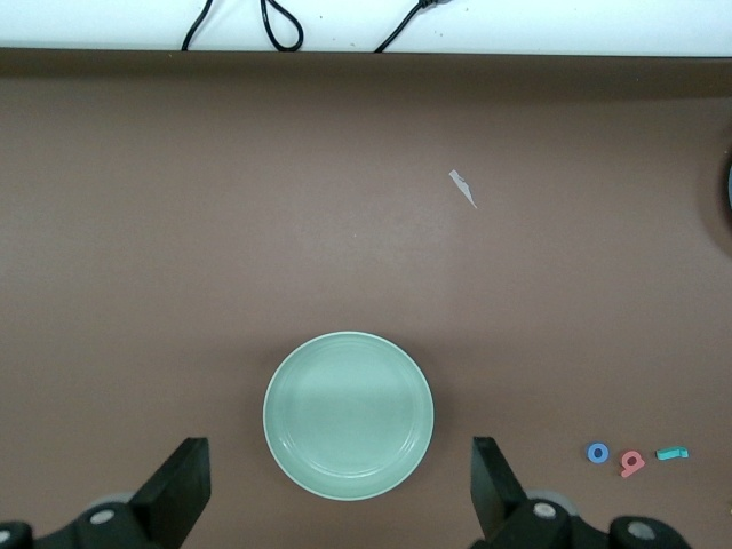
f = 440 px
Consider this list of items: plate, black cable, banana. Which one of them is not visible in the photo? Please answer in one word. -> Banana
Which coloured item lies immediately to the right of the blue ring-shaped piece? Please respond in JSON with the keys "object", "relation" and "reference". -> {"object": "pink piece", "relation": "right of", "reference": "blue ring-shaped piece"}
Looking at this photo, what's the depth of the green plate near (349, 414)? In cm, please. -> 53.8
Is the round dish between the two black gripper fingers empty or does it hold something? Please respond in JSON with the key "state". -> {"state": "empty"}
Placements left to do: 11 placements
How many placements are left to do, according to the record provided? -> 11 placements
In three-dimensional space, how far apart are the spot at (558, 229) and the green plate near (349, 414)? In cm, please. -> 34.3
